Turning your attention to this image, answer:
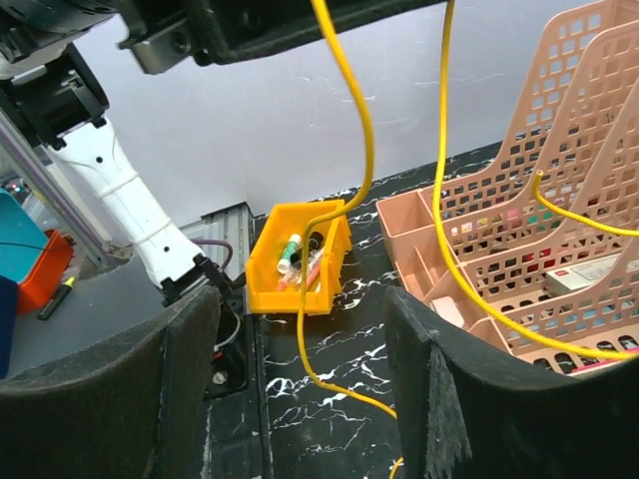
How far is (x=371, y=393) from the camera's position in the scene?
1.642 feet

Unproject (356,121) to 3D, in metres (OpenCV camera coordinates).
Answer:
(0.068, -0.215, 0.790)

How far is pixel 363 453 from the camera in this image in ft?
1.486

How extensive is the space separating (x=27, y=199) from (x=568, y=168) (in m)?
1.045

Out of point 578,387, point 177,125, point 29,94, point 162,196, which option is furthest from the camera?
point 162,196

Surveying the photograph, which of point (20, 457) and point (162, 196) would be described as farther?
point (162, 196)

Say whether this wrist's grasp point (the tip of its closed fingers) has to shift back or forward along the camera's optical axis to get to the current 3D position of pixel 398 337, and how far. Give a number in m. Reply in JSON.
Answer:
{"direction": "back", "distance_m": 0.036}

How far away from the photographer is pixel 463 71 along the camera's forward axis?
0.759 meters

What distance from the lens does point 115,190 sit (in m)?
0.466

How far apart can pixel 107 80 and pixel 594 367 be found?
771 mm

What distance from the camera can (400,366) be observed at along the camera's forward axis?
110 mm

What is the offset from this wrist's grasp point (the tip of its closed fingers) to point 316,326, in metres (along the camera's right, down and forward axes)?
(0.002, 0.101, 0.448)

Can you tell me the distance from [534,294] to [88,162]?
538mm

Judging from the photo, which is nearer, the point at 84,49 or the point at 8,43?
the point at 8,43

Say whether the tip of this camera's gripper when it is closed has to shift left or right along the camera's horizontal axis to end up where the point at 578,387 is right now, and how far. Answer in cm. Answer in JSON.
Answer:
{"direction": "right", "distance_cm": 3.2}

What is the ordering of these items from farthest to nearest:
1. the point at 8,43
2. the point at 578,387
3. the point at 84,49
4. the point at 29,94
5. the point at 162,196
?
the point at 162,196
the point at 84,49
the point at 29,94
the point at 8,43
the point at 578,387

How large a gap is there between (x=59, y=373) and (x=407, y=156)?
2.707ft

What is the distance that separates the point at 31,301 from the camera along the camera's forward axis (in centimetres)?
78.2

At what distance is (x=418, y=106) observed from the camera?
787 mm

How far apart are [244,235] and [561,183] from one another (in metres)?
0.518

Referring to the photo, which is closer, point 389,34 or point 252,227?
point 389,34

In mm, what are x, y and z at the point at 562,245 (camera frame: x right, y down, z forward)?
(286, 8, 505)

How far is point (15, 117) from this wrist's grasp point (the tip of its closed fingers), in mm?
405

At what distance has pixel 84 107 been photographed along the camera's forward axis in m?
0.442

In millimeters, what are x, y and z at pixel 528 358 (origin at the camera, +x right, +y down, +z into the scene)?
(233, 133, 477)

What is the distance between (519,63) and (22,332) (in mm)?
1001

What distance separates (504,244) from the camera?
1.950ft
